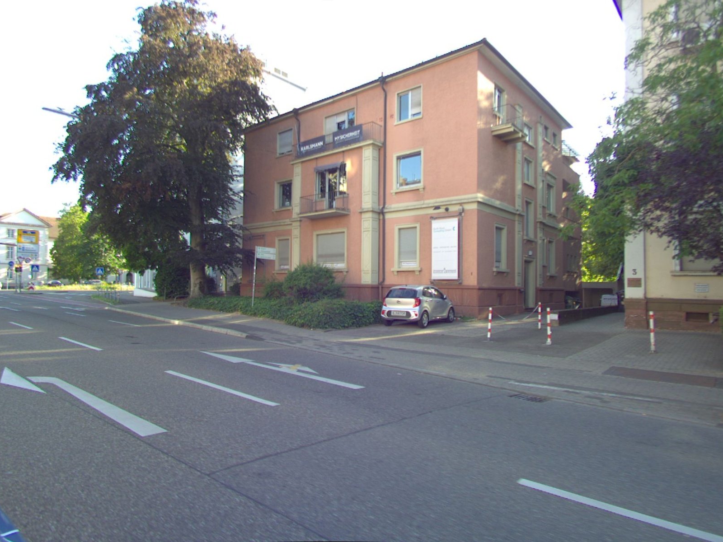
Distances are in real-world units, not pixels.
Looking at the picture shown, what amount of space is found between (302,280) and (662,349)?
11.1m

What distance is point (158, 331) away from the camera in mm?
14683

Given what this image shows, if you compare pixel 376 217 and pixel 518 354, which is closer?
pixel 518 354

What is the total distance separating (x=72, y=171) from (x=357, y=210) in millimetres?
15227

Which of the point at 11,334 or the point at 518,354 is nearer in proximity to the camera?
the point at 518,354

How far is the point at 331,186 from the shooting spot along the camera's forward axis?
2708 cm

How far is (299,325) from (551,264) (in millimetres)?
18108

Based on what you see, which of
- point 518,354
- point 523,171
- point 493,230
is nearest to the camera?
point 518,354

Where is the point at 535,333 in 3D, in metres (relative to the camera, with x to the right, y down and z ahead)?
(5.61, 1.96, 14.99)

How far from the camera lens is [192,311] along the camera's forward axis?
23423 millimetres

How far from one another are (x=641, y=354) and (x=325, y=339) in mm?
7788

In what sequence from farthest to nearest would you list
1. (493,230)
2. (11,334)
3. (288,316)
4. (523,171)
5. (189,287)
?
1. (189,287)
2. (523,171)
3. (493,230)
4. (288,316)
5. (11,334)

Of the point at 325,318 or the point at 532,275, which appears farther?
the point at 532,275

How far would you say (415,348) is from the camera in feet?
37.7

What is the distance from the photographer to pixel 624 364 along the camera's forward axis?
30.8 feet

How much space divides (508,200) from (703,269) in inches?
346

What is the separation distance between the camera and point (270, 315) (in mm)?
17493

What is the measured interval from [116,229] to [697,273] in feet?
86.2

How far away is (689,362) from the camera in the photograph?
9.57 metres

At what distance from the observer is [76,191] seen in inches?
790

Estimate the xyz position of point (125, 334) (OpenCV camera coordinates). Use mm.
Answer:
(-7117, 1869, 13175)

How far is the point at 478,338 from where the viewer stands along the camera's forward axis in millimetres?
13468

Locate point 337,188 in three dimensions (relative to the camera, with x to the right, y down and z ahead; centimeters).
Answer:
(-150, -492, 2751)
